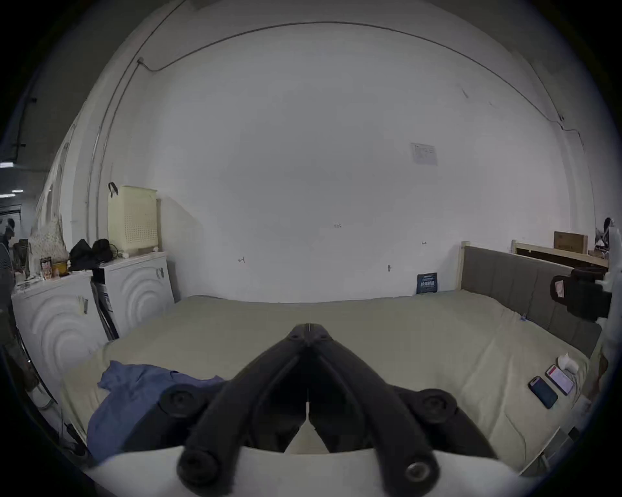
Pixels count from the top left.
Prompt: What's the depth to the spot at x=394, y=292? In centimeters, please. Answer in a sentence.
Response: The range from the camera to the spot at x=394, y=292 is 114.8 cm.

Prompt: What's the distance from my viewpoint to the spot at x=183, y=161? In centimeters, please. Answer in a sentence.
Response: The spot at x=183, y=161 has a depth from the camera of 111.5 cm.

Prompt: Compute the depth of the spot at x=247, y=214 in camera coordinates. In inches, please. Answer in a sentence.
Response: The spot at x=247, y=214 lies at roughly 44.8 in from the camera.

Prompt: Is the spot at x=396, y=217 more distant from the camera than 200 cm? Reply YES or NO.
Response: NO

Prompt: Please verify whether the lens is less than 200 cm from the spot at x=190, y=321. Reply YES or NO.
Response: YES

